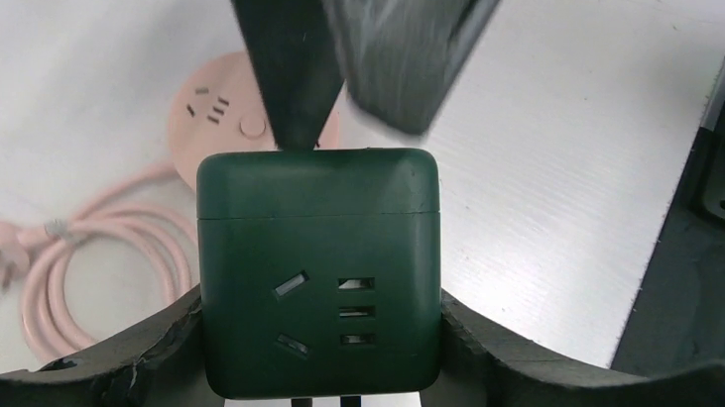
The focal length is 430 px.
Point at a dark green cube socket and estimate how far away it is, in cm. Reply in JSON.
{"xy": [319, 276], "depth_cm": 9.8}
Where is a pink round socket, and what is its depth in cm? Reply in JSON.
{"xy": [221, 102], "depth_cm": 27.9}
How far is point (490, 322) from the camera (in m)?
0.098
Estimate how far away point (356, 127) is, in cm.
28.4
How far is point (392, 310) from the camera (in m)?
0.098
